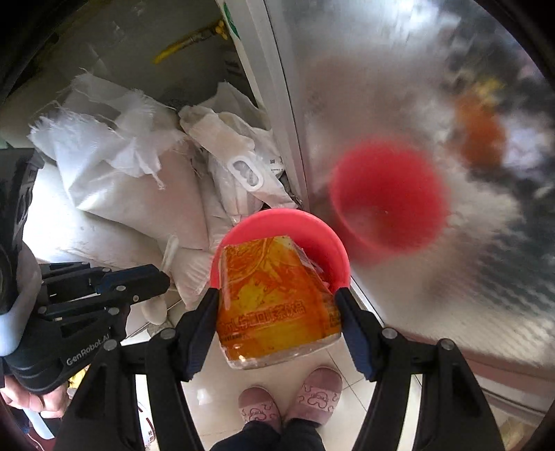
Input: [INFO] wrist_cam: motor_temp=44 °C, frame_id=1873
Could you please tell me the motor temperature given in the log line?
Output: 44 °C
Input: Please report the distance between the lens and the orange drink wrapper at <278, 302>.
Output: It's 3.6 inches away.
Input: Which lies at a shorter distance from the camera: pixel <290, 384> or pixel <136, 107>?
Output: That would be pixel <136, 107>.
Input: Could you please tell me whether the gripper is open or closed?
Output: Closed around an item
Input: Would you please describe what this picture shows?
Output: A black gripper holds a shiny orange packet above a round red container on a tiled floor, beside a reflective metal surface and some white plastic bags, with a pair of pink shoes below.
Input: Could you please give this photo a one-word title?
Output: Gripping
